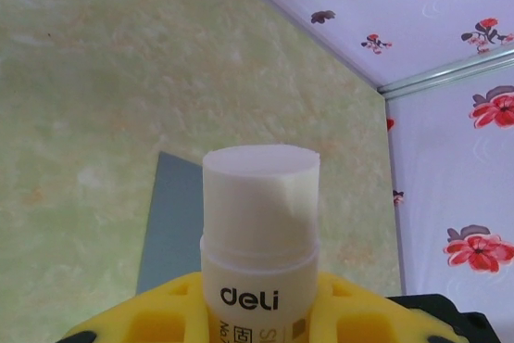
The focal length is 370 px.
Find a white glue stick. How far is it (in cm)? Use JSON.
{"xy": [259, 241], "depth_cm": 6.4}
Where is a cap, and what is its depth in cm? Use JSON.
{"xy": [259, 186], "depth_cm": 6.2}
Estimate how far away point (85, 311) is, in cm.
27.9
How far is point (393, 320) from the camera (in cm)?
6.8
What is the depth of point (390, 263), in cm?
69.3
